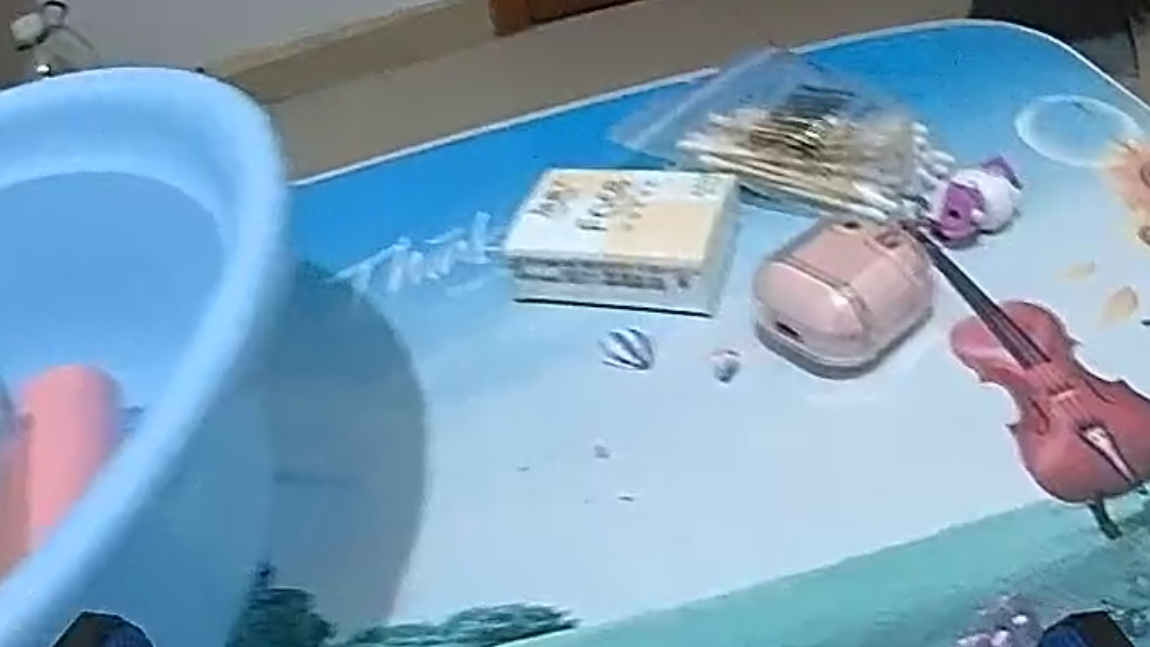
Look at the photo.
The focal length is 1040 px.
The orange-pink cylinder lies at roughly 10.3 inches from the camera.
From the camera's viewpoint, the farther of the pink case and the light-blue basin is the pink case.
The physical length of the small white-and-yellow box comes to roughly 2.7 inches.
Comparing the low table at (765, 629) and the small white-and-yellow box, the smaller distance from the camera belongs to the low table.
